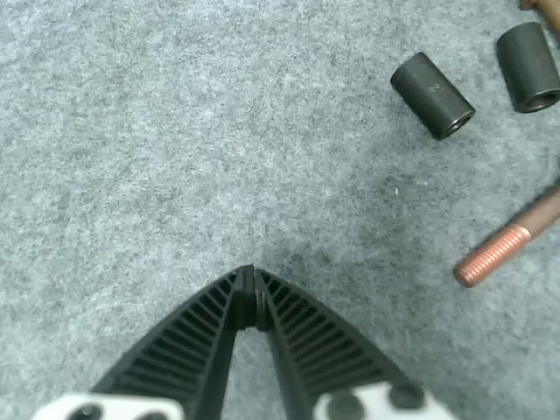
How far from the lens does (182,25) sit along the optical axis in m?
0.191

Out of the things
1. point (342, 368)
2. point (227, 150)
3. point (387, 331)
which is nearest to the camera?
point (342, 368)

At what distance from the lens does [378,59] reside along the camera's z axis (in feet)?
0.603

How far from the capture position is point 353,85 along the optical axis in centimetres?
18.0

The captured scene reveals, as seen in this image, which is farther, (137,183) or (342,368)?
(137,183)

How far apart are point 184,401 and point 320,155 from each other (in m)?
0.118

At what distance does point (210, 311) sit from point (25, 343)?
0.094 m

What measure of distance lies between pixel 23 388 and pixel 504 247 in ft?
0.615

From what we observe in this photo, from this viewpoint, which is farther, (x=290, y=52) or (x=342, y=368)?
(x=290, y=52)

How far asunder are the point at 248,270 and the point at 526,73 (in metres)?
0.141

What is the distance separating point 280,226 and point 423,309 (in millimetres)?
64

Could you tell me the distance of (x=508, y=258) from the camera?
15.1 centimetres

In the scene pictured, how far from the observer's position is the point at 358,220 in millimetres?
162

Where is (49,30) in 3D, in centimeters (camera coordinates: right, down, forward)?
(-11.1, -8.7, 19.2)

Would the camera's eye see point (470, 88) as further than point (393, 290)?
Yes

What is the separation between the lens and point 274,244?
16.0 cm

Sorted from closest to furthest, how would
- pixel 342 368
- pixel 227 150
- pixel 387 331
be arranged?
pixel 342 368 < pixel 387 331 < pixel 227 150

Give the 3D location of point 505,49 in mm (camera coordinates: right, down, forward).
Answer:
(99, -70, 173)

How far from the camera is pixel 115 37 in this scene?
190 mm

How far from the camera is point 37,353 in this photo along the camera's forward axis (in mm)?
149

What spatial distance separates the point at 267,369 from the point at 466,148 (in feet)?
0.403

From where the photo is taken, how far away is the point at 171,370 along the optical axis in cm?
8.4

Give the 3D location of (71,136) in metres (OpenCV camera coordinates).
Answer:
(-0.092, -0.033, 0.175)
